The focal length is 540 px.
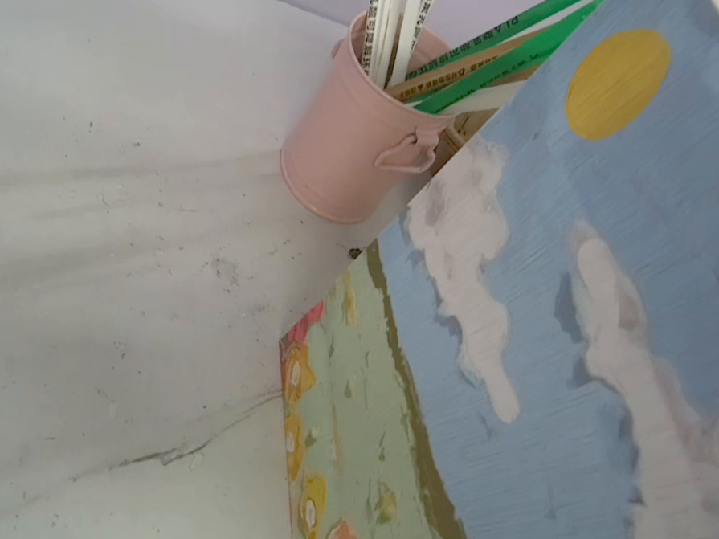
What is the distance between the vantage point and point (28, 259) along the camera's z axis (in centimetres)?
29.8

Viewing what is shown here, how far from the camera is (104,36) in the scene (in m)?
0.412

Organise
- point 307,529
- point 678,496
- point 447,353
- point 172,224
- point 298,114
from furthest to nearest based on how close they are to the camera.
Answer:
point 298,114 > point 172,224 > point 307,529 > point 447,353 > point 678,496

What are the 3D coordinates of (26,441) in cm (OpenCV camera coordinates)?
(-17.6, 8.5, 25.3)

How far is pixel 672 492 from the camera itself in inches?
5.93

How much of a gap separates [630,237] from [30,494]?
27.5 centimetres

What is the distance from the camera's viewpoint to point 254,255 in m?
0.387

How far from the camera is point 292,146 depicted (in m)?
0.431

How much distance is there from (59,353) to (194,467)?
100 millimetres

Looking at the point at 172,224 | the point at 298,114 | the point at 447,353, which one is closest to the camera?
the point at 447,353

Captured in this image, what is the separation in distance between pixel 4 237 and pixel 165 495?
17.7cm

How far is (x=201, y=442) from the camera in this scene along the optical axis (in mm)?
305

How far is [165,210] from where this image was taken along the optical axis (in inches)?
14.43

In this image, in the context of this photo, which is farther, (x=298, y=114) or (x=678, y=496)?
(x=298, y=114)

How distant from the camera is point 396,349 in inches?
9.85

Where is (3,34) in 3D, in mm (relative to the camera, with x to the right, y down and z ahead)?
(-267, -167, 364)

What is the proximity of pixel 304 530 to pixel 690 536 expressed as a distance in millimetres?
201

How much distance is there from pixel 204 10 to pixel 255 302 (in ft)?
0.920

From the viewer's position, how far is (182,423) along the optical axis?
0.305 m

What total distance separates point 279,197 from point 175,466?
0.213m

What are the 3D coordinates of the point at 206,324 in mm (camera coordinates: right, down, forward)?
(-102, 33, 342)

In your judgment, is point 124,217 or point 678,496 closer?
point 678,496

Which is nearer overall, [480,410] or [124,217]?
[480,410]
